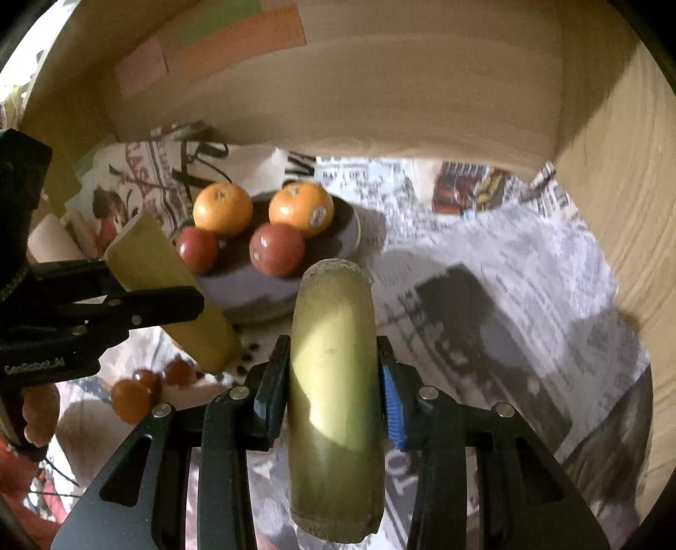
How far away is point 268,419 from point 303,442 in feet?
0.05

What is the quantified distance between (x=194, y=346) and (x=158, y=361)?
88 mm

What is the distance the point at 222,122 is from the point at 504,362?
1.470 ft

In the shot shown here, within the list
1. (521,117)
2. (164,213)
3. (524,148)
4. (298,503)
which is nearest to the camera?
(298,503)

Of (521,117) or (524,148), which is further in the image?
(524,148)

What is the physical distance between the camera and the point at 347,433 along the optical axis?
0.07 meters

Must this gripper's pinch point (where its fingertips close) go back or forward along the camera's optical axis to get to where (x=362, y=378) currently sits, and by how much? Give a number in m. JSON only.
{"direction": "back", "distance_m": 0.044}

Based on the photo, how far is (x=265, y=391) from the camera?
77 mm

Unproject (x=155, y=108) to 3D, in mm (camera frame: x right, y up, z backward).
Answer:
(-309, 302, -308)

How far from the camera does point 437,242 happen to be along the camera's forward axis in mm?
240

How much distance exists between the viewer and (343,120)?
288 mm

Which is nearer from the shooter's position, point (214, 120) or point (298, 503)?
point (298, 503)

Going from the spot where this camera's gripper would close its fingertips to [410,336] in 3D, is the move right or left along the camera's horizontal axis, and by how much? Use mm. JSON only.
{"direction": "right", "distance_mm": 55}

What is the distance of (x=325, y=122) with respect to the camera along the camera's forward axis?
29.6 cm

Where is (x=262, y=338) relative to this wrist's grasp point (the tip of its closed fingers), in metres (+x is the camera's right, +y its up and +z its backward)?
(-0.052, -0.007, -0.058)

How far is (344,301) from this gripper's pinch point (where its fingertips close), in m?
0.04

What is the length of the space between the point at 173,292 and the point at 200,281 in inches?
5.32

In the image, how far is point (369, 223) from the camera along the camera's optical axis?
28.0 cm

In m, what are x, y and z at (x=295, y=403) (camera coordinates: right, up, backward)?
(-0.012, -0.043, -0.084)

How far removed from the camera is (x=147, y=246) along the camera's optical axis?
0.336ft

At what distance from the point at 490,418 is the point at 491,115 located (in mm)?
317

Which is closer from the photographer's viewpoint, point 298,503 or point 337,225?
point 298,503

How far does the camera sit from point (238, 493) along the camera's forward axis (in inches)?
1.63

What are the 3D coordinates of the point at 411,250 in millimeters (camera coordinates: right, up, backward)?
(74, 28, -231)

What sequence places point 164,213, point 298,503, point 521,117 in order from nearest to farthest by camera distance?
point 298,503, point 521,117, point 164,213

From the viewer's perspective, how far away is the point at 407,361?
0.534 feet

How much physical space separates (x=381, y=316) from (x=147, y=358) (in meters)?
0.21
